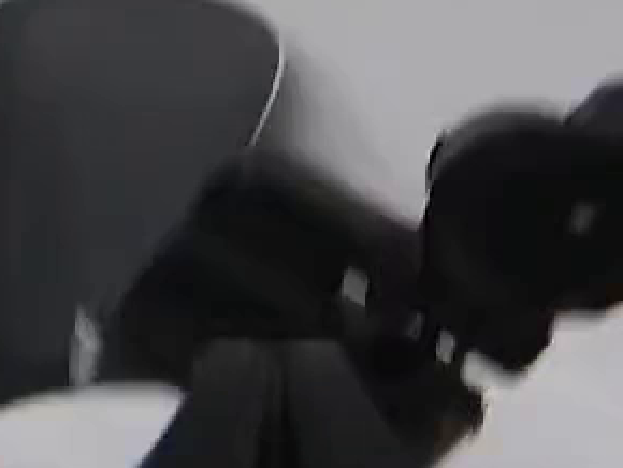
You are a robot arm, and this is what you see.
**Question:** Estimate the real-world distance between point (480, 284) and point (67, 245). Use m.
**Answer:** ~0.832 m

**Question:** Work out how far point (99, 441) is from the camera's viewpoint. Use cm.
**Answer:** ~63.0 cm

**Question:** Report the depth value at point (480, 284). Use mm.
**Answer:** ~333 mm

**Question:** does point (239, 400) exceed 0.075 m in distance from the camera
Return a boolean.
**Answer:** true

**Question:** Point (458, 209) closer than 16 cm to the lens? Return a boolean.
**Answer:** false

